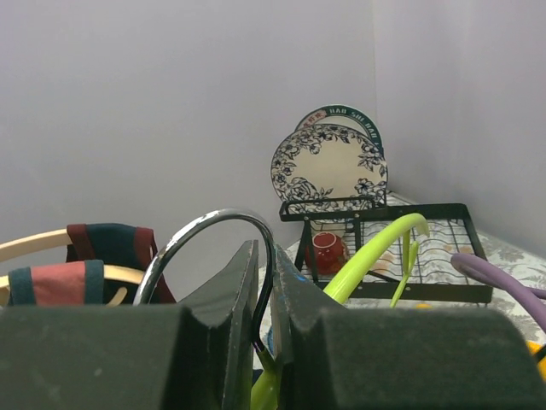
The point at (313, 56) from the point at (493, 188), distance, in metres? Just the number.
0.520

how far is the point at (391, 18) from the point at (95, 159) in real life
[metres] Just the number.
0.719

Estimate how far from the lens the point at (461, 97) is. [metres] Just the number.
0.725

